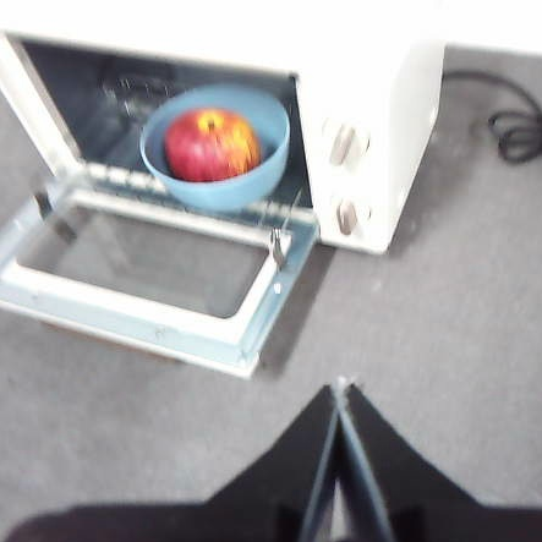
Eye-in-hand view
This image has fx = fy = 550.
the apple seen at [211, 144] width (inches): 3
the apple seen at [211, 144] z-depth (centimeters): 42
